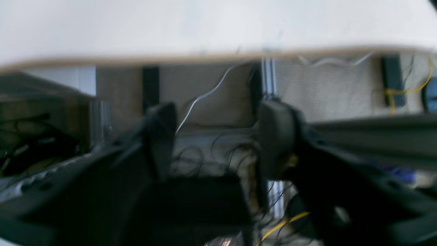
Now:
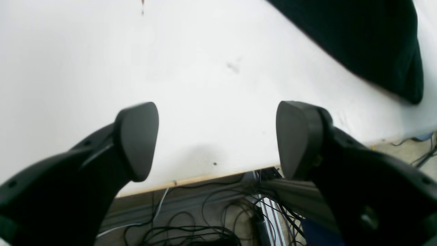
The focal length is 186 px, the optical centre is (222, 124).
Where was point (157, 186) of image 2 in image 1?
[216, 59]
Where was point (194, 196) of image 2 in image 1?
[206, 134]
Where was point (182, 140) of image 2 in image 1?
[245, 20]
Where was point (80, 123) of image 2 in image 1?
out of view
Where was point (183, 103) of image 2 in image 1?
out of view
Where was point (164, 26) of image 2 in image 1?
out of view
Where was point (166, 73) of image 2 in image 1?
out of view
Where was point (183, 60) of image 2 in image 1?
out of view
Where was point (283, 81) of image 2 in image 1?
out of view
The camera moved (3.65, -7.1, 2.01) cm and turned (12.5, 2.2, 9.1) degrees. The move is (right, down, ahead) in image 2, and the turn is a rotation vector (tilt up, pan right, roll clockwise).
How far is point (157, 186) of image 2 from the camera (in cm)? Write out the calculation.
Match in image 1: (216, 59)
Lens distortion: small
Corrected for the turn = (216, 59) rotated by (-12.5, -2.2, -9.1) degrees = (203, 104)
Parallax in y = 104 - 186 = -82 px
Pixels from centre = 104 - 124 = -20 px
Depth = (focal length × move down - pixels from centre × move ahead) / parallax = (186 × (-7.1) - (-20) × 2.01) / (-82) = (-1320.6 - (-40.2)) / (-82) = -1280.4 / (-82) = 15.6 cm
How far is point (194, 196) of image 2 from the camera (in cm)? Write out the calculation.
Match in image 1: (206, 134)
Lens distortion: small
Corrected for the turn = (206, 134) rotated by (-12.5, -2.2, -9.1) degrees = (203, 179)
Parallax in y = 179 - 196 = -17 px
Pixels from centre = 179 - 124 = 55 px
Depth = (focal length × move down - pixels from centre × move ahead) / parallax = (186 × (-7.1) - 55 × 2.01) / (-17) = (-1320.6 - 110.55) / (-17) = -1431.15 / (-17) = 84.2 cm
